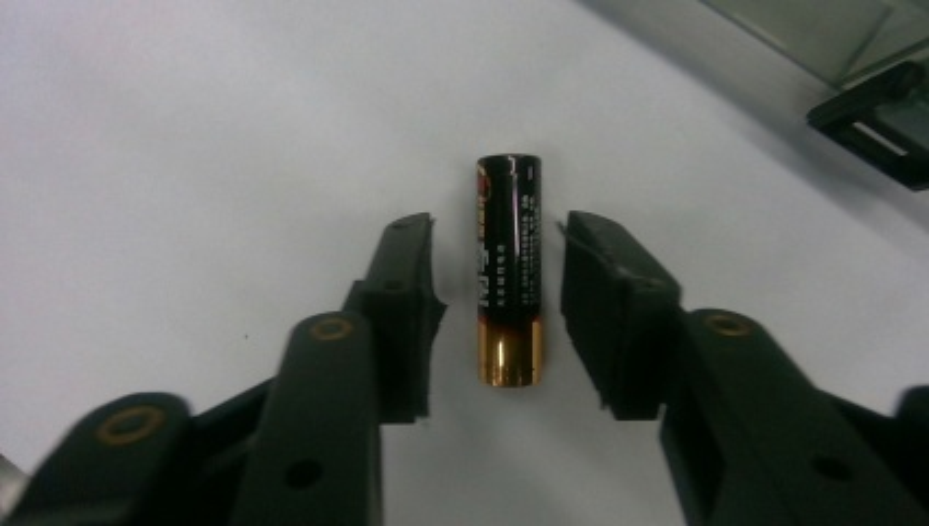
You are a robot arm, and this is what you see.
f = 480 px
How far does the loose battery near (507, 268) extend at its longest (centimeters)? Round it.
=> 5
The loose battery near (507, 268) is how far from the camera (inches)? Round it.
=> 4
